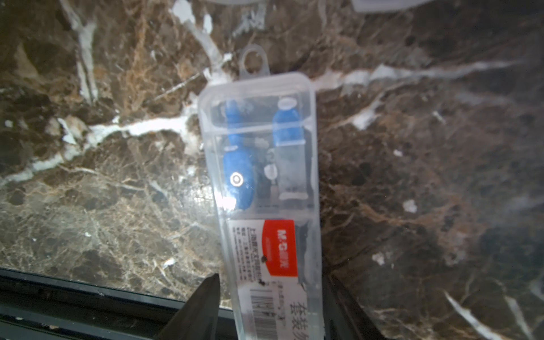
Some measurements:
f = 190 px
(1) What's the minimum gripper opening that fits around the red label at <278, 229>? Use a full sentence.
Solution: The estimated width of the red label at <278, 229> is 1.5 cm.
(2) The red label at <278, 229> — depth? Use a full sentence.
Solution: By my estimate, the red label at <278, 229> is 8.2 cm from the camera.
(3) Please tell me how long the red label at <278, 229> is. Use a full sentence.
Solution: A ruler laid along the red label at <278, 229> would read about 2.5 cm.
